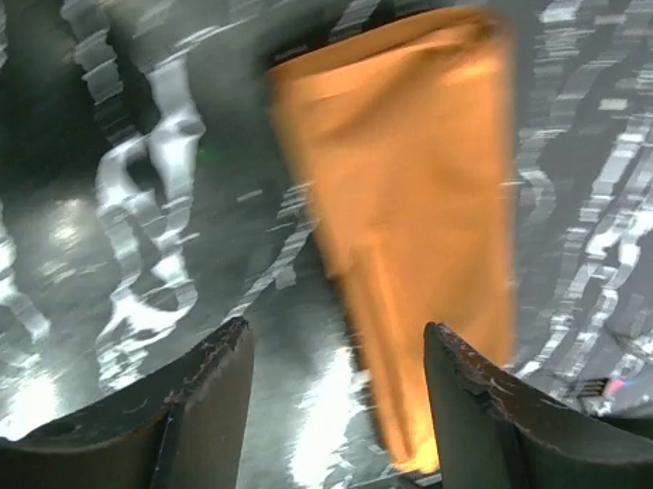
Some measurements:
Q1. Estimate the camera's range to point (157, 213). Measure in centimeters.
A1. I'd estimate 17.8cm.

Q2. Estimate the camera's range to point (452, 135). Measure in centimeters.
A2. I'd estimate 20.0cm.

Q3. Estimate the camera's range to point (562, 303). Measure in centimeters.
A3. I'd estimate 35.6cm.

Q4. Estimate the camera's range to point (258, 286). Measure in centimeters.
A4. I'd estimate 21.5cm.

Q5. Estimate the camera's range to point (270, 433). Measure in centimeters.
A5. I'd estimate 26.4cm.

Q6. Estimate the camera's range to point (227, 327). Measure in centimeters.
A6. I'd estimate 13.5cm.

